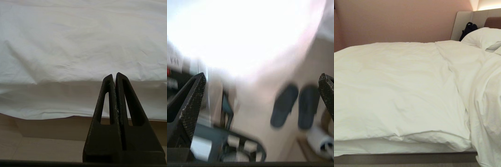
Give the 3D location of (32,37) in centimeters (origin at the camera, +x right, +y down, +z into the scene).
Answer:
(-13.0, -12.1, 41.6)

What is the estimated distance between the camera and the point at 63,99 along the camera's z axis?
21.46 inches

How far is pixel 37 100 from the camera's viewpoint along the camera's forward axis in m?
0.558

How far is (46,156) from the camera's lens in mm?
779

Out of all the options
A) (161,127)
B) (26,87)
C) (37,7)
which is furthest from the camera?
(161,127)

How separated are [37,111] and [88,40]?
0.326 meters

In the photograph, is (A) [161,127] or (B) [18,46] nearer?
(B) [18,46]

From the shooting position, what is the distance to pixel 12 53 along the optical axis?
1.352ft

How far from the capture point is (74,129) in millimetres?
761

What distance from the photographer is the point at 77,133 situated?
0.781 meters

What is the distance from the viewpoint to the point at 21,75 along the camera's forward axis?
425mm

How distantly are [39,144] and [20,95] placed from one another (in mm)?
396

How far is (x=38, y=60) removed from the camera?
39.8 cm

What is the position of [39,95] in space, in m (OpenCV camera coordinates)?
(-0.150, 0.041, 0.545)

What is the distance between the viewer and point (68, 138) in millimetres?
821

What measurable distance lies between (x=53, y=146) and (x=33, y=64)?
22.14 inches

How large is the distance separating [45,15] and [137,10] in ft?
0.940

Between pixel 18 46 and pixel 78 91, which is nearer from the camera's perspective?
pixel 18 46

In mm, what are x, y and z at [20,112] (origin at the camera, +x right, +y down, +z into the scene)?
(-227, 109, 584)

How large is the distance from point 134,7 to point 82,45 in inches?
9.35

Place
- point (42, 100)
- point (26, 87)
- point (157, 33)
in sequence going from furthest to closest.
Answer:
point (42, 100) → point (26, 87) → point (157, 33)

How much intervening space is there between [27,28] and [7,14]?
8.5 cm

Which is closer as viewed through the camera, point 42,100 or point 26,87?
point 26,87
